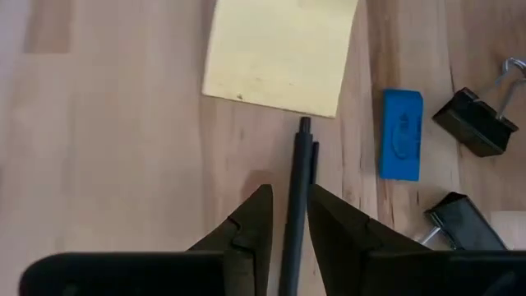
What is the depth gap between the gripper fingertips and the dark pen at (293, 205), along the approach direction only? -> 2.6 centimeters.
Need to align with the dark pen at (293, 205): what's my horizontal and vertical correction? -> Right: 0.3 centimeters, then down: 2.2 centimeters.
